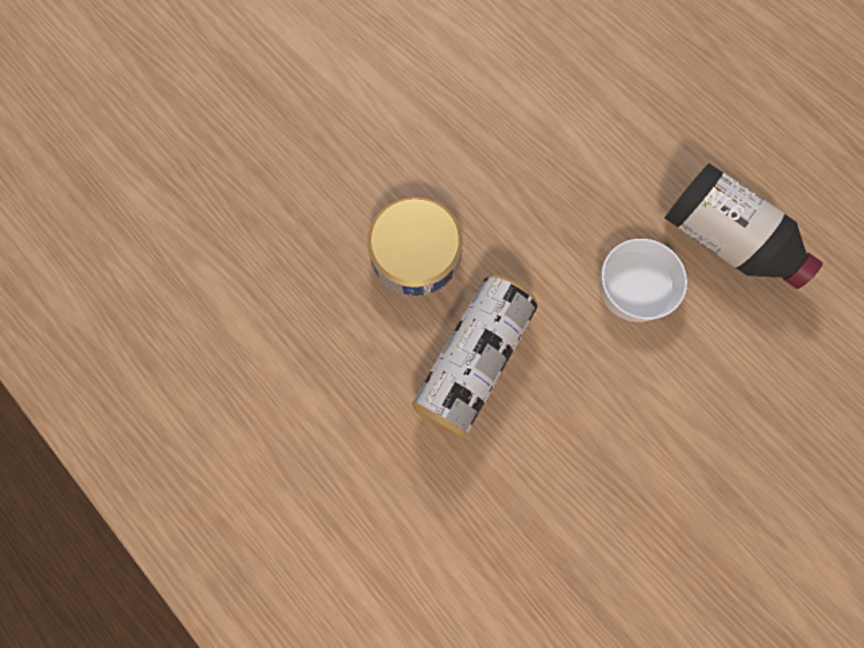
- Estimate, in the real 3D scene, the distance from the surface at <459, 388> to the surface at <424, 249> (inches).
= 5.1
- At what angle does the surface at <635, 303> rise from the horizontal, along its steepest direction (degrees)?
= 0
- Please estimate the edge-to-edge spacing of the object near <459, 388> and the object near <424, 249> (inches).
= 1.1
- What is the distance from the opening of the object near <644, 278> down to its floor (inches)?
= 0.8
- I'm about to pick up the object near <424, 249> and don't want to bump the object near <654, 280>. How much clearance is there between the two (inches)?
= 5.0
